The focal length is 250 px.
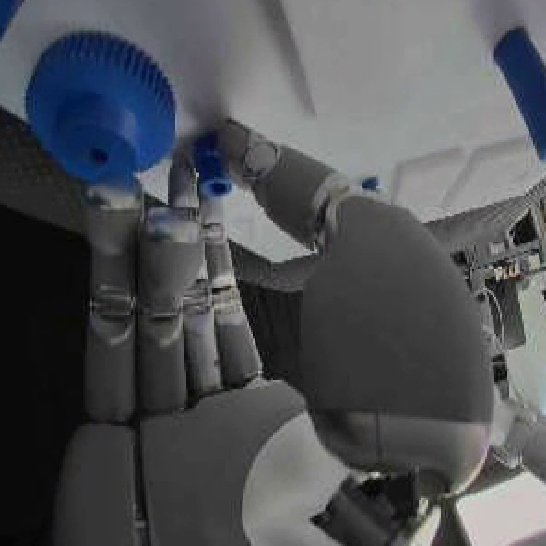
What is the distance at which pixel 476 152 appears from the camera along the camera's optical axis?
140 millimetres

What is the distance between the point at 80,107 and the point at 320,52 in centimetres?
8.1

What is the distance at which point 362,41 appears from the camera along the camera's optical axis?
63 millimetres

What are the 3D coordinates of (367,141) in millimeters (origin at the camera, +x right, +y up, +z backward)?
(55, 59, -129)

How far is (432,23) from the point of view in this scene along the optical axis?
0.056m

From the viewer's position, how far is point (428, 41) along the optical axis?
62mm

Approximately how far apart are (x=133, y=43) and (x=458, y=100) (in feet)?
0.458

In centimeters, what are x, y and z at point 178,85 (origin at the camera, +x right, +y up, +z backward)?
(-3.7, 5.7, -8.1)

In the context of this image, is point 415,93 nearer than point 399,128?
Yes

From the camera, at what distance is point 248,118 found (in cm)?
10.5

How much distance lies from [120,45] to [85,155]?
1.42 inches

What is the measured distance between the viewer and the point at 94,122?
2.46 inches

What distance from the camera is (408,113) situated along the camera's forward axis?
0.333ft

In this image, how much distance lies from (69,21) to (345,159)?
14.9 cm

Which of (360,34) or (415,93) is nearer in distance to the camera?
(360,34)

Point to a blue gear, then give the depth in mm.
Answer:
(102,106), 63 mm

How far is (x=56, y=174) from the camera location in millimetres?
111

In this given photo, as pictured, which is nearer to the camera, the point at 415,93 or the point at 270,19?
the point at 270,19
